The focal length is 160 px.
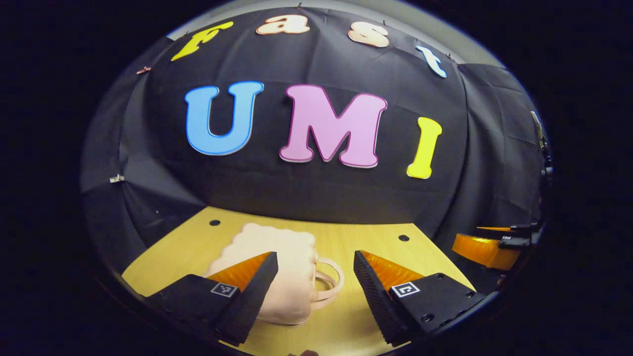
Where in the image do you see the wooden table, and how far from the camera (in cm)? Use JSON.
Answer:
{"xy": [376, 247], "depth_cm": 56.0}

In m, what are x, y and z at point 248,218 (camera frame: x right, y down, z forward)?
(-0.308, 0.197, 0.655)

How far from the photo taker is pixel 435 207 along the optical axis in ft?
2.236

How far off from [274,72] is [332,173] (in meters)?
0.479

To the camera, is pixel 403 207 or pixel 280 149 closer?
pixel 280 149

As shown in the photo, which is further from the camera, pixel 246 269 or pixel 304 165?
pixel 304 165

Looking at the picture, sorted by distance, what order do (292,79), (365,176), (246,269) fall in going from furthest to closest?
1. (365,176)
2. (292,79)
3. (246,269)

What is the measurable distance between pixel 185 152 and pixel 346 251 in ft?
2.671

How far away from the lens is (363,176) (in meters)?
0.593

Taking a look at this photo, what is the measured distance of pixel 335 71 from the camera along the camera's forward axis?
1.414ft

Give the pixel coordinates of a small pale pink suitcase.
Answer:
(282, 267)

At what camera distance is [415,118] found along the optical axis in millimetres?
500

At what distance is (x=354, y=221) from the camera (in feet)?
2.272

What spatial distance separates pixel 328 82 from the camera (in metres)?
0.449

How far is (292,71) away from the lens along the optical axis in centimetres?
42.2

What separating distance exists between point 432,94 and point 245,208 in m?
1.023

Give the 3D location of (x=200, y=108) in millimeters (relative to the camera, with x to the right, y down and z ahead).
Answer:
(-444, -315, 425)

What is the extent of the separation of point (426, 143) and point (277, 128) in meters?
0.606

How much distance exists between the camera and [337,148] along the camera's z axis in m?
0.536
